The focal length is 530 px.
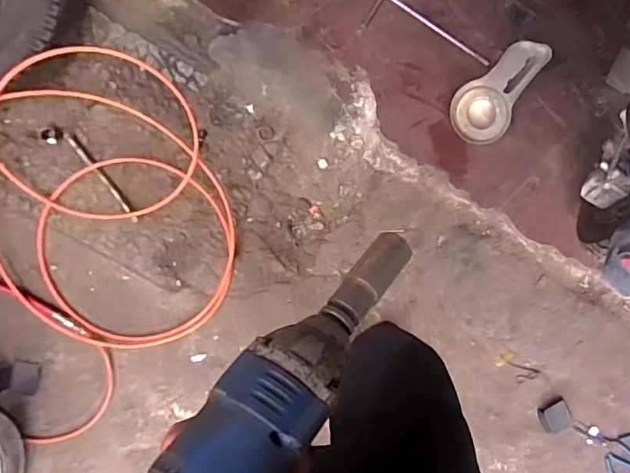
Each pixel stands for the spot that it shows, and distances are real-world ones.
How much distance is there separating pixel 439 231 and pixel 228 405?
0.993 m

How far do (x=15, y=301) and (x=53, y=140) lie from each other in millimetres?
353

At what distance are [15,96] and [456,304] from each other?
3.332ft

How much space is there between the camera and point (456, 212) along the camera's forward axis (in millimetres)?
1198

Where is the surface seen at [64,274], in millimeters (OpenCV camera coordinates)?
(-519, 92, 1302)

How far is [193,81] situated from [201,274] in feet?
1.407

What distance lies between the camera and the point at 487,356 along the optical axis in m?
1.193

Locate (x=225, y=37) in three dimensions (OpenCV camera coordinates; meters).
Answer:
(-0.169, -0.416, 1.248)

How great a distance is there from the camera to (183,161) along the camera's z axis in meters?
1.278

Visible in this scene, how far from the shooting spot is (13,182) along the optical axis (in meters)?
1.301

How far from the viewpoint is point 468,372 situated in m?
1.200

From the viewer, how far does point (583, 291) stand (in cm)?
114.1

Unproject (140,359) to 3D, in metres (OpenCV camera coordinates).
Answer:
(-0.378, 0.288, 1.306)

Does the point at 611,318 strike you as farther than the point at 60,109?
No

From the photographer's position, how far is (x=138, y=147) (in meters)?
1.295

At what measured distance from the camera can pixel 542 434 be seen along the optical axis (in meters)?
1.169

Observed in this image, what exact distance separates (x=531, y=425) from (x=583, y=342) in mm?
242

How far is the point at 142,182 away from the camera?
130.1 cm

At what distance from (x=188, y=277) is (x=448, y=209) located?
608 mm

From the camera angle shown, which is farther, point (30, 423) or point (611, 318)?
point (30, 423)

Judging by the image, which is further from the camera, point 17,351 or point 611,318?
point 17,351
